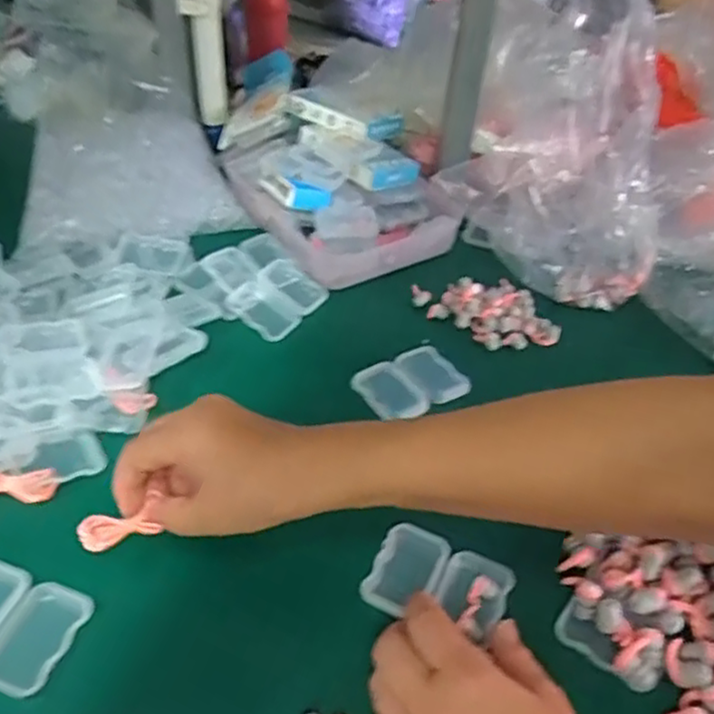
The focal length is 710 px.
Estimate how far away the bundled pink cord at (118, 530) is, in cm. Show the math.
Opposite edges: (76, 530), (162, 494)
Real size ≈ 5.2 cm
Size in the image = √((162 - 76)² + (530 - 494)²) = 93 px
Distance from the camera = focal length × real size / size in the image = 710 × 5.2 / 93 = 39.7 cm
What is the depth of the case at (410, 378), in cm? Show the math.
Opposite edges: (350, 382), (470, 388)
Real size ≈ 9.2 cm
Size in the image = √((470 - 350)² + (388 - 382)²) = 120 px
Distance from the camera = focal length × real size / size in the image = 710 × 9.2 / 120 = 54.4 cm
